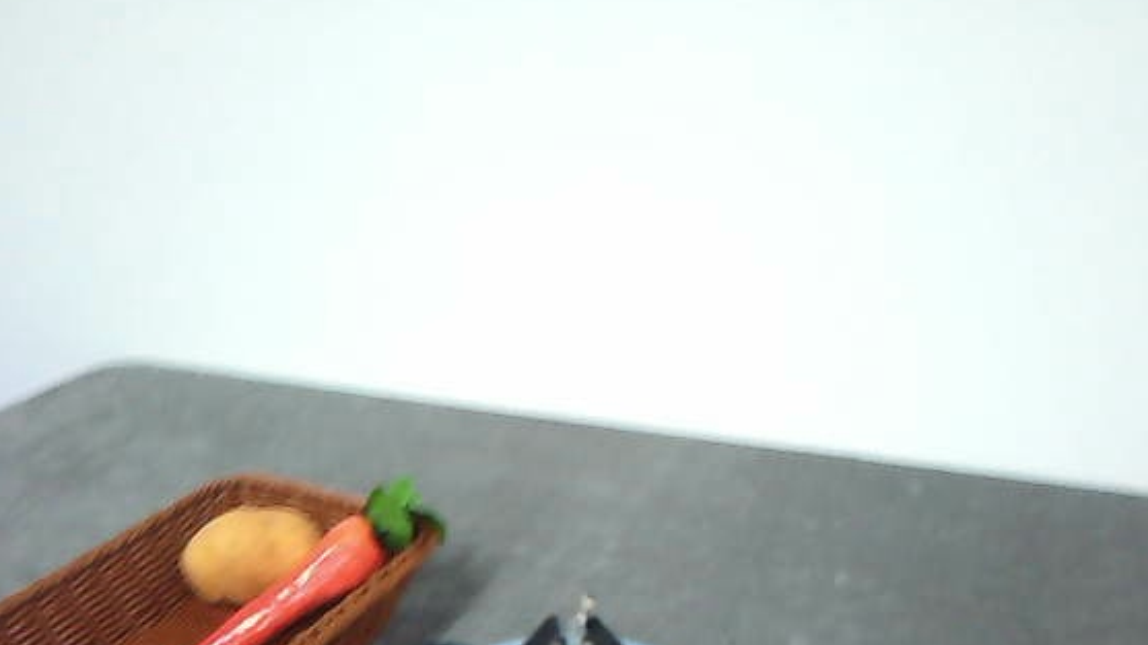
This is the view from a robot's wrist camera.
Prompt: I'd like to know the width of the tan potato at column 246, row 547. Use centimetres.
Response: Just about 8 centimeters.

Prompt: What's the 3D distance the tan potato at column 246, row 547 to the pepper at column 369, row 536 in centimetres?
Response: It's about 8 centimeters.

